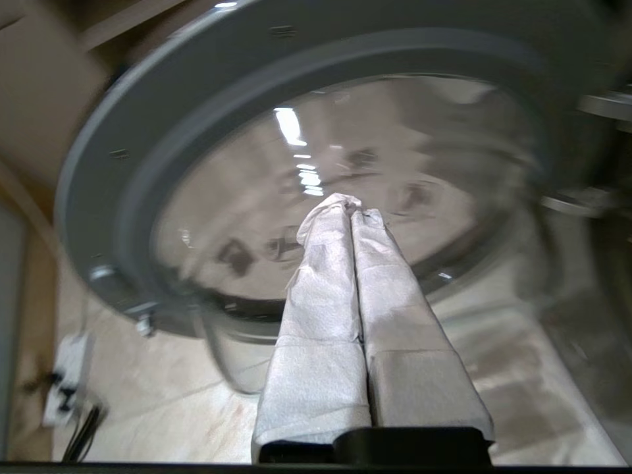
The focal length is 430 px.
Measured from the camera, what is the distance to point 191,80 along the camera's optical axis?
0.272 meters

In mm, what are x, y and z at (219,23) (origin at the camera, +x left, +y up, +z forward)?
(57, 124, 249)

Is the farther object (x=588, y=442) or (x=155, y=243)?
(x=588, y=442)

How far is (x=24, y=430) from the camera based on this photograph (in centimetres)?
110.2

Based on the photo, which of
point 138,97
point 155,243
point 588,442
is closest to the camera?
point 138,97

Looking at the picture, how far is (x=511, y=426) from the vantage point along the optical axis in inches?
31.45

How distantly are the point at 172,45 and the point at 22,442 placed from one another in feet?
4.144

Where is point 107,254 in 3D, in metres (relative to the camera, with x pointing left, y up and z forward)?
(0.197, -0.017, 0.396)

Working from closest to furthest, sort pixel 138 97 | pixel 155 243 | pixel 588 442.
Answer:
pixel 138 97
pixel 155 243
pixel 588 442

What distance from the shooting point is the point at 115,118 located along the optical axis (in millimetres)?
280

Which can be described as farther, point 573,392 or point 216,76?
point 573,392

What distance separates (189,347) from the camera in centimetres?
108.4

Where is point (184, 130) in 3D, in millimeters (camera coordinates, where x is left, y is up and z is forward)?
(93, 75, 300)

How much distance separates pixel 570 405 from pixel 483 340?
0.186 m

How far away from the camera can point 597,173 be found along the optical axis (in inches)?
16.95

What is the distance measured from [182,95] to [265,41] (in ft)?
0.212

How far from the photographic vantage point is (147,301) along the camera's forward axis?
1.553ft

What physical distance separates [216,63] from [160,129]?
6.3 centimetres

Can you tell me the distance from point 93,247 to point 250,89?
0.705ft

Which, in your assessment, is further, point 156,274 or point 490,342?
point 490,342

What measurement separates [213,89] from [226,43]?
1.30 inches

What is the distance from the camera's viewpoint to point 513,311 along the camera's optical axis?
89.5 centimetres

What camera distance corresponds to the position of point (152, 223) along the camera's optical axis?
0.373m
